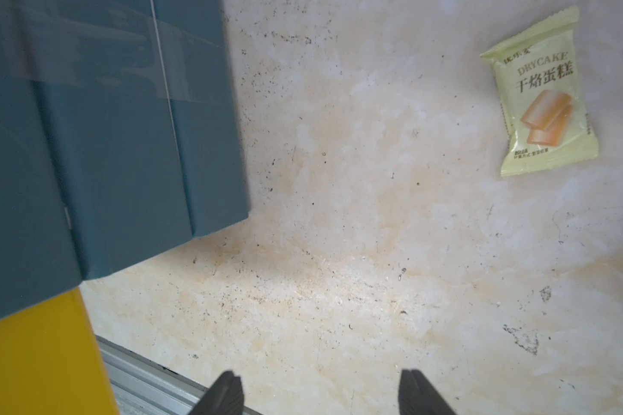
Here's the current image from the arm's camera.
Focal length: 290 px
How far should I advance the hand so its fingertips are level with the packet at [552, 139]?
12.1cm.
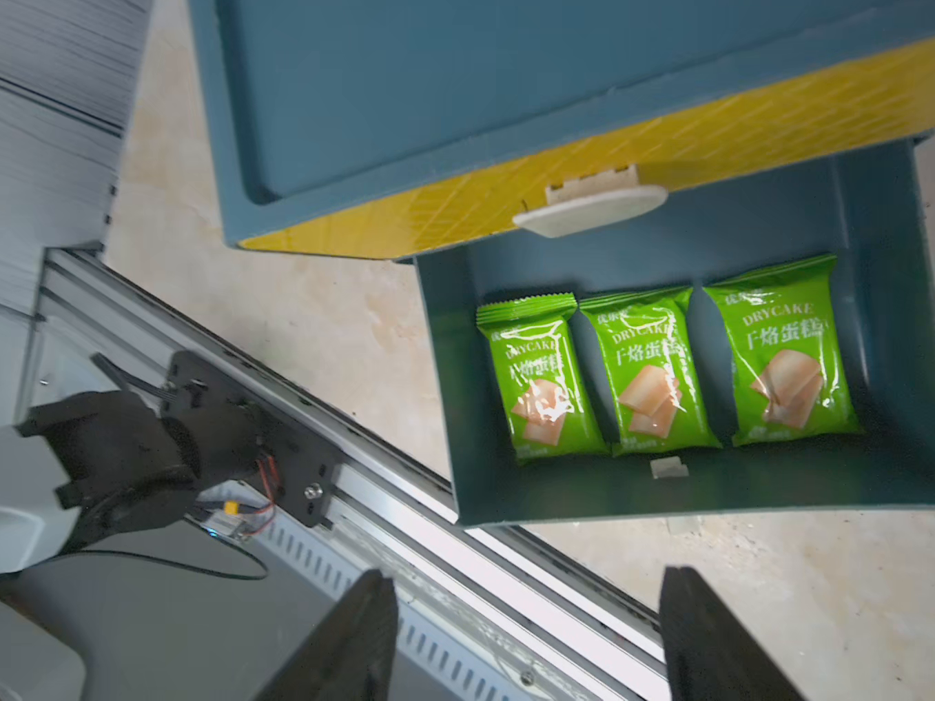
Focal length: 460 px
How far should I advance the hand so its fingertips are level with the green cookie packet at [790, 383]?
11.5cm.
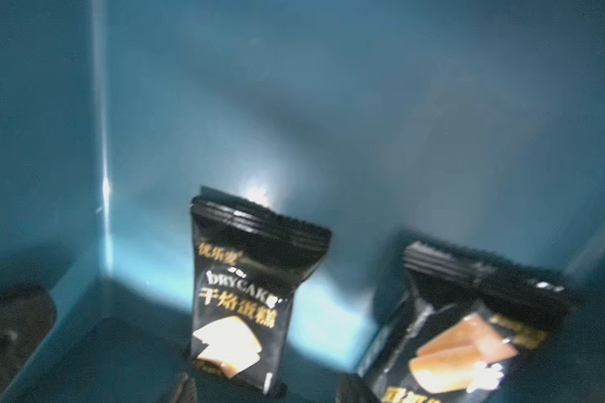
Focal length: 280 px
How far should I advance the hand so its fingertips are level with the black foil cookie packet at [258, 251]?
2.7cm.
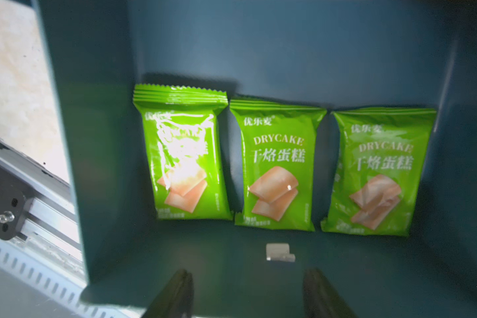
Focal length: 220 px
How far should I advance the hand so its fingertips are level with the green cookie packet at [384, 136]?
9.7cm.
